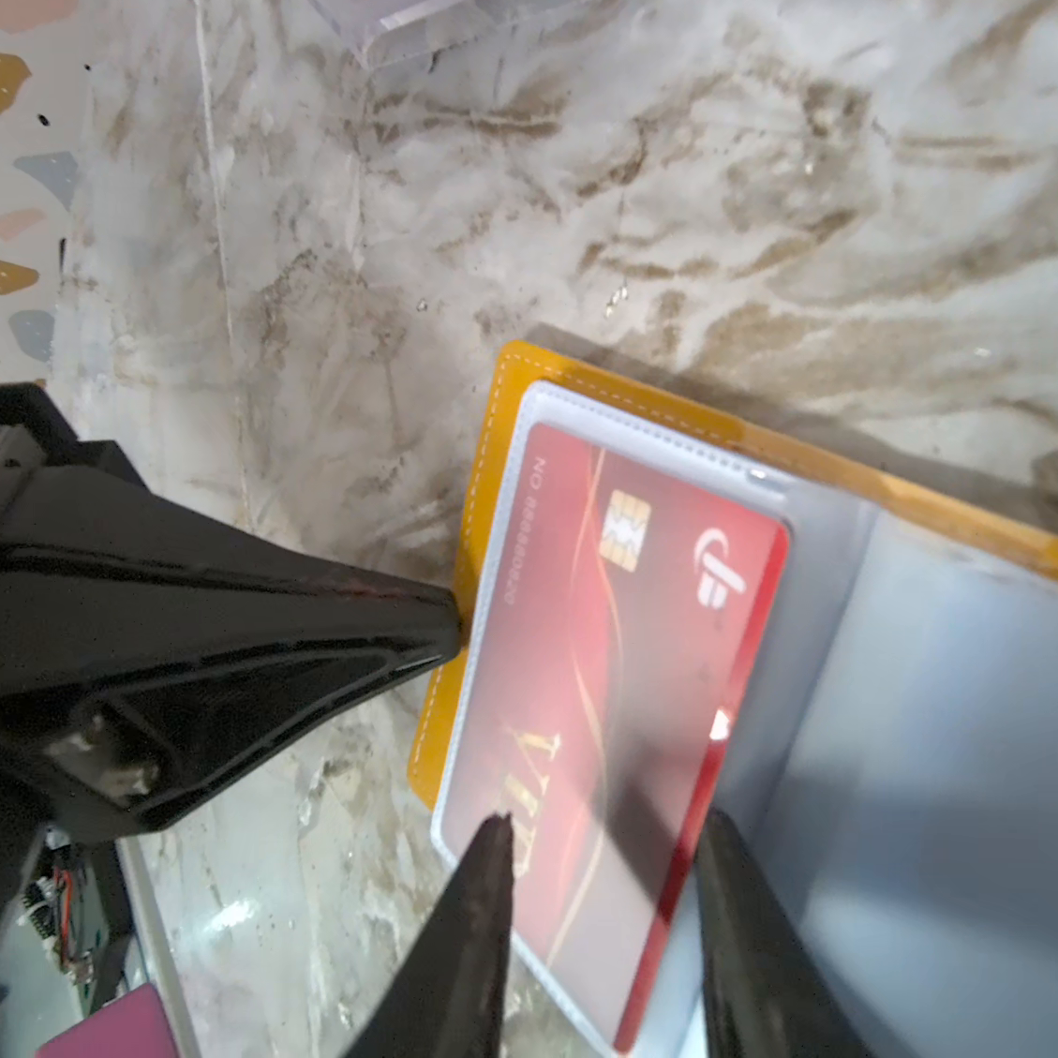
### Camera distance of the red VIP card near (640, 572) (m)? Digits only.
0.096

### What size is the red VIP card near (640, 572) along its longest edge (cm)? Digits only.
8.3

